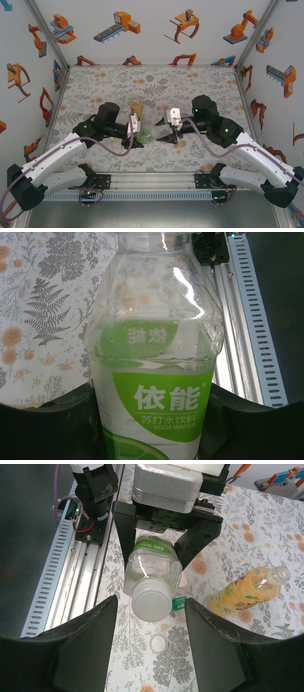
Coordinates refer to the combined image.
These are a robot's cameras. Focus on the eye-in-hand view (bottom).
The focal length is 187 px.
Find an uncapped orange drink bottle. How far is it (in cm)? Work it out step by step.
Position in the image: (247, 588)
Edges: (243, 576), (254, 605)
Size in pixels = √((254 - 243)² + (605 - 576)²) = 31 px
Actual size ≈ 5.8 cm
Distance from the camera = focal length × actual size / size in pixels = 187 × 5.8 / 31 = 35.0 cm
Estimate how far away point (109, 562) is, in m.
0.474
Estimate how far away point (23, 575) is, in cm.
42.1
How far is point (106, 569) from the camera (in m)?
0.465
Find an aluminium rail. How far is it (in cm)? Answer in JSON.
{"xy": [62, 573], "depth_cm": 43.9}
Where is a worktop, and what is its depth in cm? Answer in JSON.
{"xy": [266, 521], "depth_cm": 64.5}
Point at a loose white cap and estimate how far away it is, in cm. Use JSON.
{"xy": [158, 642], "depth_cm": 42.0}
